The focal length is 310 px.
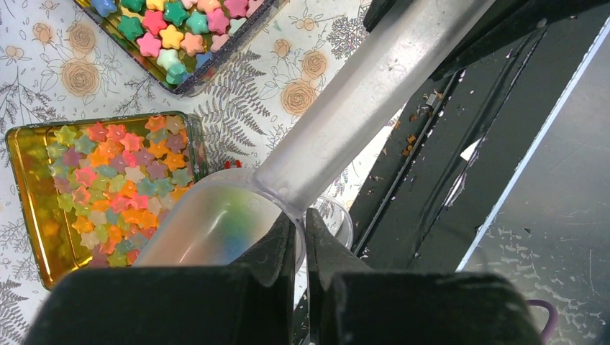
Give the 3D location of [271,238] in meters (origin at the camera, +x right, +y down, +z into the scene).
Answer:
(-0.011, 0.020, 0.100)

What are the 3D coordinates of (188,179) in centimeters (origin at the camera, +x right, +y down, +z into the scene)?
(-13.2, 0.4, 34.6)

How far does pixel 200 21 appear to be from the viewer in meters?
0.314

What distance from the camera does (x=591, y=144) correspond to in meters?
0.374

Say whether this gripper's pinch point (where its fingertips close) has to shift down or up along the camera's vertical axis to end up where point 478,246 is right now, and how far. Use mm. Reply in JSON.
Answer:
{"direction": "down", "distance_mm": 70}

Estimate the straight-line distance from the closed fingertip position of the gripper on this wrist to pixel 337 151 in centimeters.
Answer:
5.1

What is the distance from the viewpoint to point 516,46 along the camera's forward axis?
0.353m

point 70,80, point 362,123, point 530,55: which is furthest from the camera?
point 530,55

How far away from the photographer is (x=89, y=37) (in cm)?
32.6

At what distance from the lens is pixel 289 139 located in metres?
0.112

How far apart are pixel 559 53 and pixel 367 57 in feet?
1.261

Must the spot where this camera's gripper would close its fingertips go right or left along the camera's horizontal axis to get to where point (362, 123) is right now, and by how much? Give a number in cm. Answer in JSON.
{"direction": "right", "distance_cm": 2.1}

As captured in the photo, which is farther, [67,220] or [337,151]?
[67,220]

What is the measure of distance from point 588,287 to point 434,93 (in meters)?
0.334

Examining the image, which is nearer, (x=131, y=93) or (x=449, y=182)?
(x=131, y=93)

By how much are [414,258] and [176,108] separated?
0.334m

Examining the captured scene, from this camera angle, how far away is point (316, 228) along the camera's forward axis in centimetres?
11.1

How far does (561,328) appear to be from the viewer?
0.417 metres

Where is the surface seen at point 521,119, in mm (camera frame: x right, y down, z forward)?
(255, -67, 363)

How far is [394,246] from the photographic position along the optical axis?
0.384m

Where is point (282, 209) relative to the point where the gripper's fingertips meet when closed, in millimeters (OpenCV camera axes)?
(-7, -6, -32)

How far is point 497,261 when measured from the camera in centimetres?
39.4

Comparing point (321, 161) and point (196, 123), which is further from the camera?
point (196, 123)

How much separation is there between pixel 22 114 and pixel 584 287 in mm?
717

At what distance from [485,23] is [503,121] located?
331 millimetres

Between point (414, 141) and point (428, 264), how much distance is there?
0.155 m

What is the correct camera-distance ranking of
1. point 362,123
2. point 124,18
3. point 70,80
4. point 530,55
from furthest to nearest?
1. point 530,55
2. point 70,80
3. point 124,18
4. point 362,123
